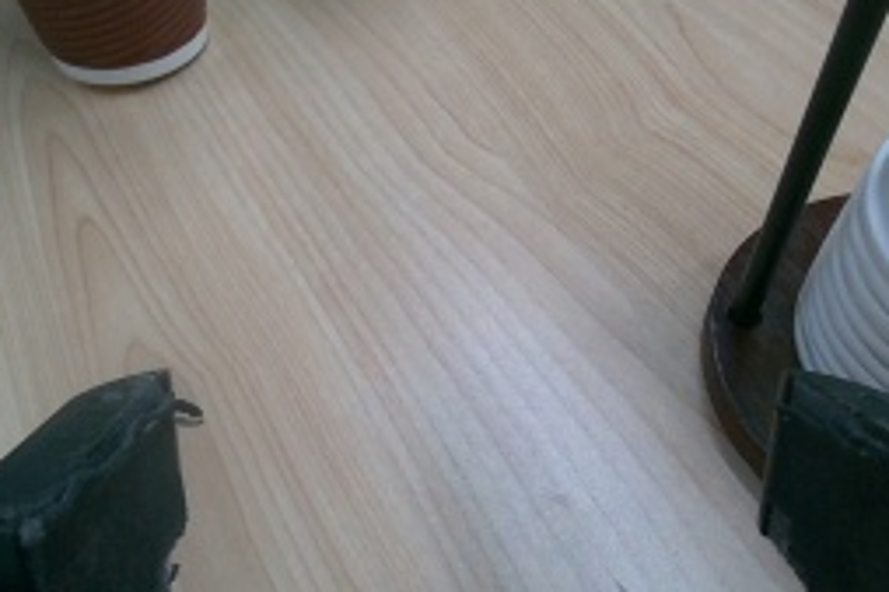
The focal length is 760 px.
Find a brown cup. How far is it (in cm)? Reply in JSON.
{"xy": [110, 1], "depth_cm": 26.0}
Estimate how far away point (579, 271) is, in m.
0.22
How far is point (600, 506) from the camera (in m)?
0.19
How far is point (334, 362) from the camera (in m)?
0.21
